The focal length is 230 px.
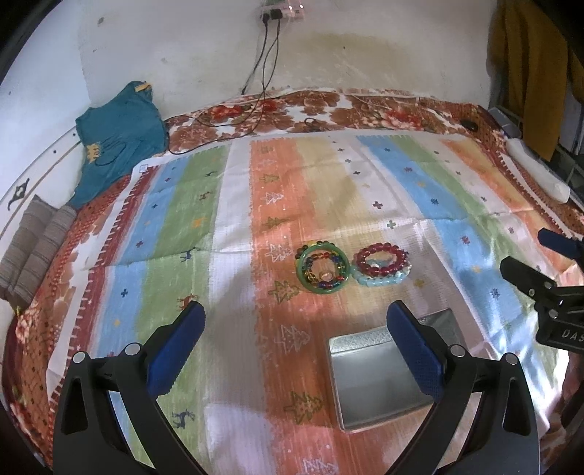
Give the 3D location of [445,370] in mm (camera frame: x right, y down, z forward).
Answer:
(52, 45, 55)

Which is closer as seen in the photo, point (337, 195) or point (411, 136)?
point (337, 195)

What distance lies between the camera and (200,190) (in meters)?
0.453

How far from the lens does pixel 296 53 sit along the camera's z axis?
66.7 cm

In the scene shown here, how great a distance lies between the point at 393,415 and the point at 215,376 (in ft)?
0.664

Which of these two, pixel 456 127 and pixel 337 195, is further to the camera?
pixel 456 127

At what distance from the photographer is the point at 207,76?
69.4 centimetres

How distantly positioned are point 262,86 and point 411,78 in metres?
0.684

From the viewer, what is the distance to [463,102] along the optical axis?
2.523 ft

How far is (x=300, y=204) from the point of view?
1.332 ft

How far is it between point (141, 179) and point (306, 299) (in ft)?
1.944

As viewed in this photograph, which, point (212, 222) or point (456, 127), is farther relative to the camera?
point (456, 127)

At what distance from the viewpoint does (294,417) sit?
18.0cm

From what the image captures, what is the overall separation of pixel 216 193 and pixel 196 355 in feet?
1.049

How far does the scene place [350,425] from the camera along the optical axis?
17.0 cm

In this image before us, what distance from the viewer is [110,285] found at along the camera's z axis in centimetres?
29.5

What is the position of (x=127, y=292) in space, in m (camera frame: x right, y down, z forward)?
(-0.279, 0.084, 0.287)

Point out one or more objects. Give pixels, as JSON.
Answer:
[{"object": "pale blue bead bracelet", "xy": [376, 280]}]
